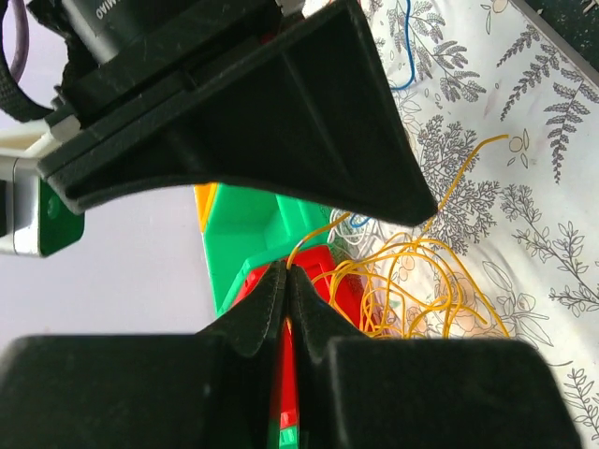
Depth of the surface at (199,289) from the viewer? About 80.6 centimeters
Depth of the surface at (107,30) from the viewer? About 12.0 centimeters
Depth of the surface at (208,311) from the viewer? About 78.5 centimeters
